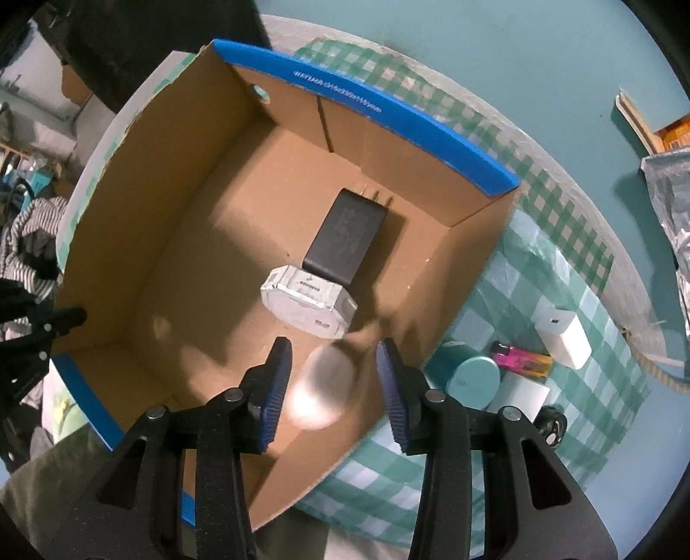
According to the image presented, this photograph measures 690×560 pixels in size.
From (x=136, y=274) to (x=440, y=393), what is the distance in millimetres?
271

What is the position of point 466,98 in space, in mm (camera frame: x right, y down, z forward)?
(344, -469, 512)

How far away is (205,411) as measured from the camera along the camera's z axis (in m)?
0.066

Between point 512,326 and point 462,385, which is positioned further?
point 512,326

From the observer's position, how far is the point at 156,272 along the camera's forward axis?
0.233m

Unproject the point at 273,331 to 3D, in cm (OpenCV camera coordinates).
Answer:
(-5.2, 4.5, 22.2)

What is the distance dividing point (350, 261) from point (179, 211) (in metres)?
0.177

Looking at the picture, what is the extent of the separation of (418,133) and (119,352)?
0.341 meters

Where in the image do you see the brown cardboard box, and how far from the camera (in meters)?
[142,241], 0.199 meters

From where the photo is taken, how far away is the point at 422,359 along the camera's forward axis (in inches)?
4.22

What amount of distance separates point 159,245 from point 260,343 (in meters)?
0.143

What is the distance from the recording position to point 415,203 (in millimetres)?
211

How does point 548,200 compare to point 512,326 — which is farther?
point 548,200

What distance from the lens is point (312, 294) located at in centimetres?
17.0

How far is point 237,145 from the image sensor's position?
9.03 inches

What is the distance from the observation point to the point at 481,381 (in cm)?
14.7

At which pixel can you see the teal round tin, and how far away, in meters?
[475, 381], 0.147 meters

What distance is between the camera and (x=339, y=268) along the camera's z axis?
6.99 inches

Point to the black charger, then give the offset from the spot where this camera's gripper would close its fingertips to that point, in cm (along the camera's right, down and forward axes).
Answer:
(345, 237), offset (0.6, -6.4, 4.9)

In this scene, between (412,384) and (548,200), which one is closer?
(412,384)
